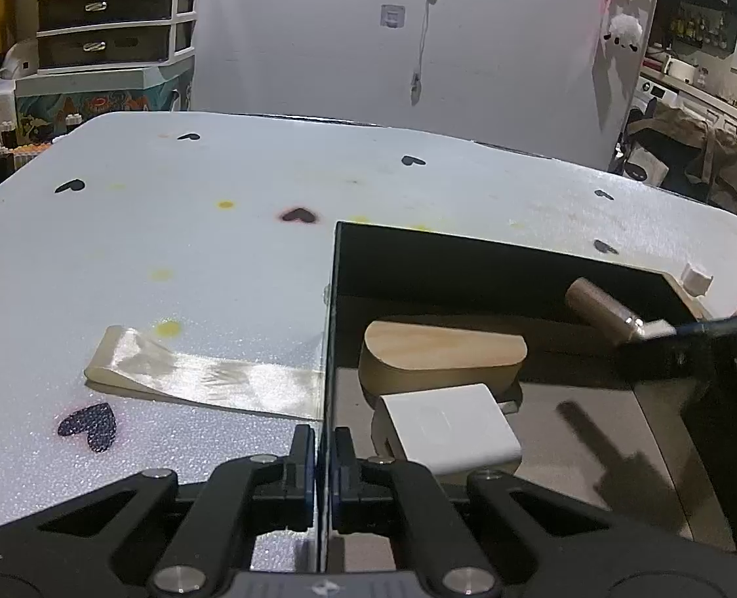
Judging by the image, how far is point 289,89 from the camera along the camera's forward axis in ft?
3.69

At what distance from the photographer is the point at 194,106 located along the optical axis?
1.13 m

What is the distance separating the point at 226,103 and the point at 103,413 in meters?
1.11

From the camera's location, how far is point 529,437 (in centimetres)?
22.9

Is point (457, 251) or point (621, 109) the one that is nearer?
point (457, 251)

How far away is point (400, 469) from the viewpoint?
9.9 cm

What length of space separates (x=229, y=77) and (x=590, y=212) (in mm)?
952

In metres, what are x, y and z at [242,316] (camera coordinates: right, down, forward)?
(-0.072, 0.010, 0.272)

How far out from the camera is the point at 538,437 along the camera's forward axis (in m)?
0.23

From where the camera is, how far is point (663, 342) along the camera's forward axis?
183 millimetres

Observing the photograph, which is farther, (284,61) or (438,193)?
(284,61)

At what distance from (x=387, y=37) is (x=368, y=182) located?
2.603ft

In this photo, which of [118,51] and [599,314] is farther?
[118,51]

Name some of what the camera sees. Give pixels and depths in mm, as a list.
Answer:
- rounded wooden block (440, 363): 228 mm
- glossy tape strip (201, 373): 230 mm
- brown cylinder (598, 308): 221 mm
- black open box (500, 274): 254 mm
- white rectangular block (447, 429): 190 mm

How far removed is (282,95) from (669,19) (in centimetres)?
317.0

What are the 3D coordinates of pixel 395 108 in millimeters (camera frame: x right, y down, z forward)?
(74, -476, 1158)

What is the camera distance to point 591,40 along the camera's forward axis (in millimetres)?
1028

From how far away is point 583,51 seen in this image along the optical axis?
3.441 ft
